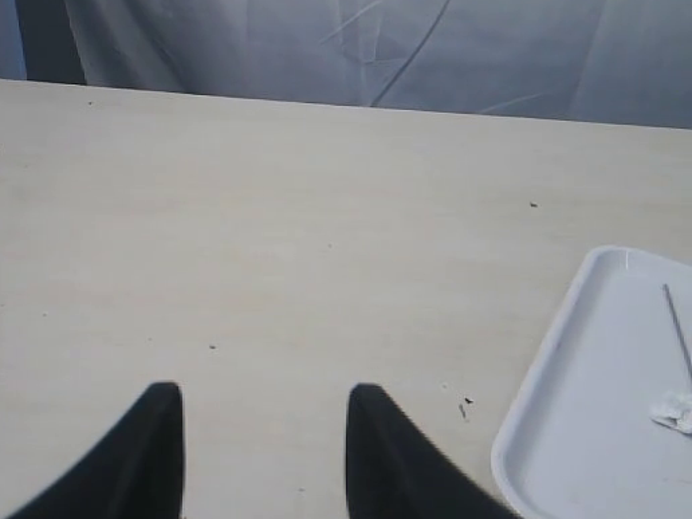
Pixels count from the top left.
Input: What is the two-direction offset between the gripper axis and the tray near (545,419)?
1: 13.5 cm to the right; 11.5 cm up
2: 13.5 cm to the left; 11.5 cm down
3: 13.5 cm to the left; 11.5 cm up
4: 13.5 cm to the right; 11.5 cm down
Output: 4
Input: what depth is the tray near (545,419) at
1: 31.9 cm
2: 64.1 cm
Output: 1
